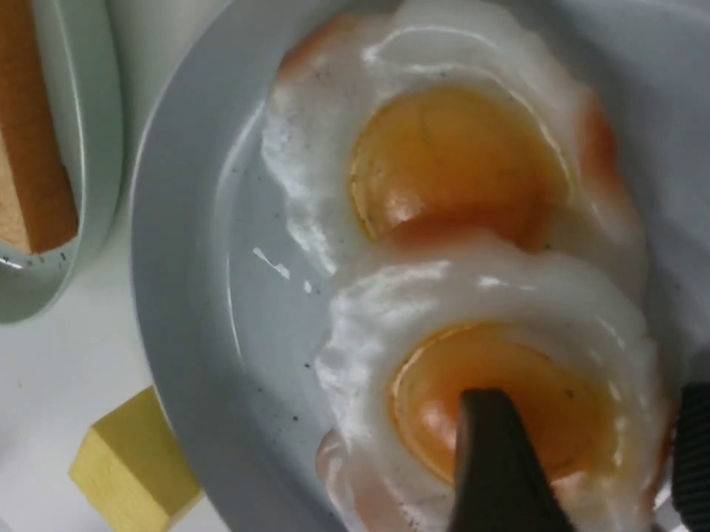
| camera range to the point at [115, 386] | 24.0 centimetres. |
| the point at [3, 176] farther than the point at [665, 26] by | 9.0 centimetres. |
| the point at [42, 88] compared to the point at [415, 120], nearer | The point at [415, 120]. |
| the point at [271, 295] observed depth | 17.2 centimetres. |
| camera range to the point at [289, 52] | 13.0 centimetres. |
